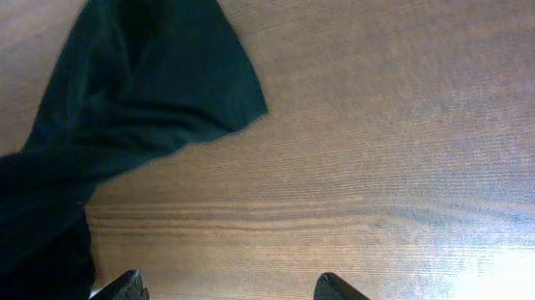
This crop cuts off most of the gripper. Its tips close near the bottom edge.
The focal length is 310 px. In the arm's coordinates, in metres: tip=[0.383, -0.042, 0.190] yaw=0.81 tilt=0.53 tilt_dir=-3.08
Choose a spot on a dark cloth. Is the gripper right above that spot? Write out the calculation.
Dark cloth: pixel (153, 91)
Where the gripper would land: (319, 196)
Gap right in the image ≈ -0.169 m
Gap up in the image ≈ 0.102 m
Image right, in the arm's axes = (cos(yaw), sin(yaw)) = (cos(0.81), sin(0.81)) = (0.689, 0.724)
Image up, in the arm's axes = (-sin(yaw), cos(yaw)) = (-0.724, 0.689)
Move = gap right * image right + gap up * image up = -0.169 * (0.689, 0.724) + 0.102 * (-0.724, 0.689) = (-0.190, -0.052) m
Target = tip + move = (0.383, -0.042) + (-0.190, -0.052) = (0.193, -0.094) m
Distance to move = sqrt((-0.190)^2 + (-0.052)^2) = 0.197 m
Lined up (within 0.02 m)? 0.197 >= 0.02, so no
